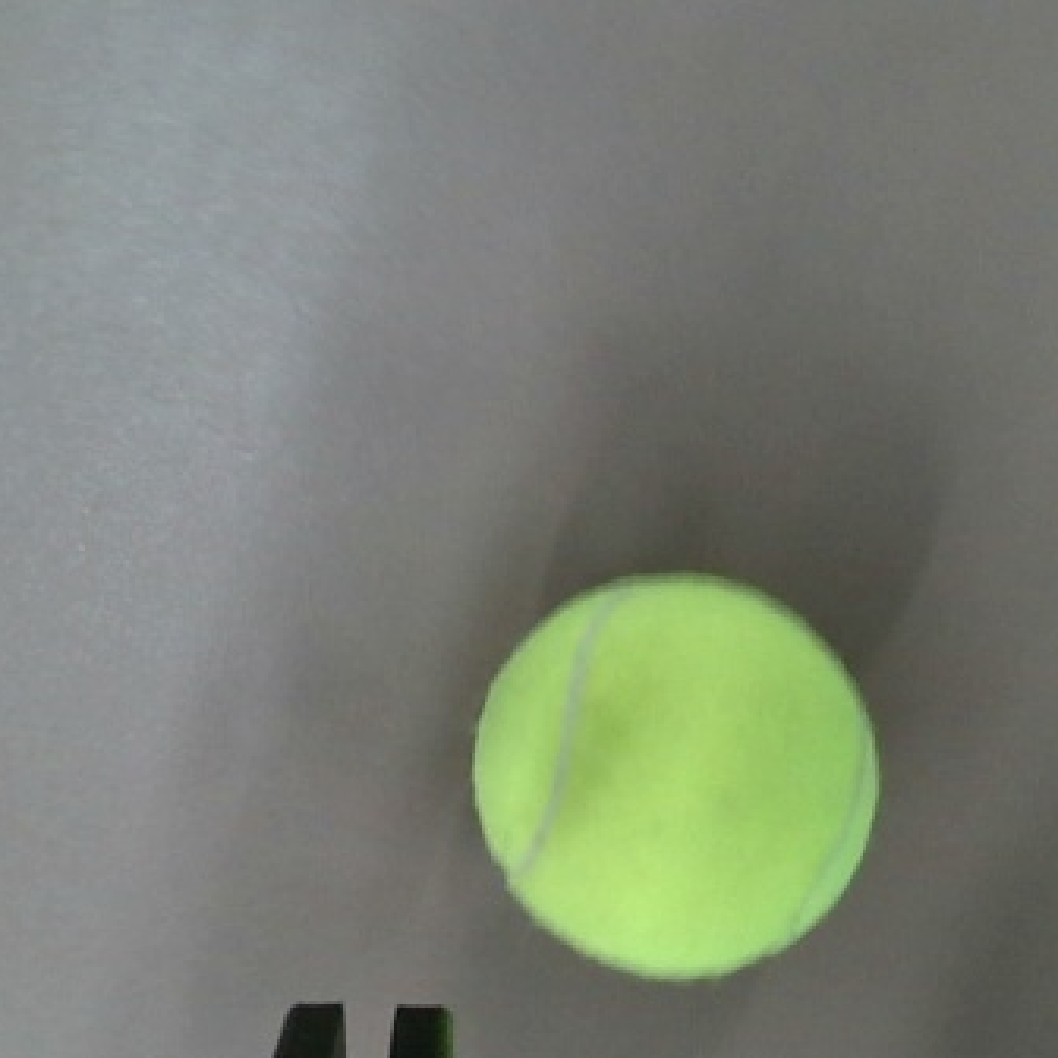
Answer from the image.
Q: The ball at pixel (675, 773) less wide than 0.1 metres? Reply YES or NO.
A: YES
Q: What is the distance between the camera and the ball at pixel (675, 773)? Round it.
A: about 16 centimetres
